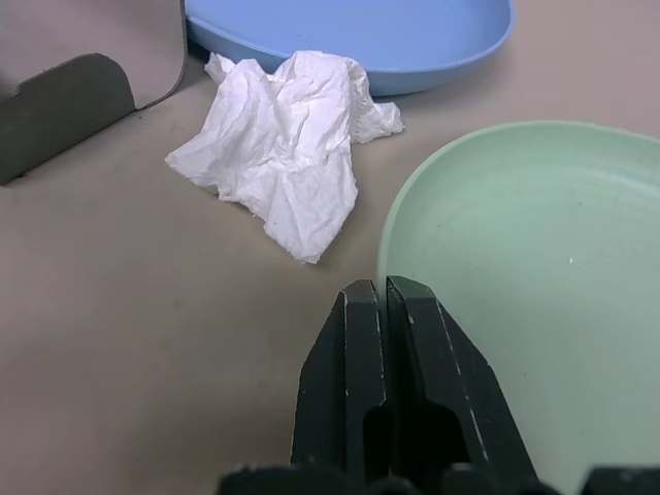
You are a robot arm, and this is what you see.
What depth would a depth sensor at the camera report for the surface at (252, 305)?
That's 11.9 centimeters.
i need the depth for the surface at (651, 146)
About 14.8 centimeters from the camera.
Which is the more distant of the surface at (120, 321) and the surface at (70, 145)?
The surface at (70, 145), I'd say.
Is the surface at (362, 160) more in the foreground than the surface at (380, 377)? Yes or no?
no
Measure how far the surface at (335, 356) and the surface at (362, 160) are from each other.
I get 10.4 centimeters.
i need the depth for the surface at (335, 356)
6.9 centimeters, roughly.
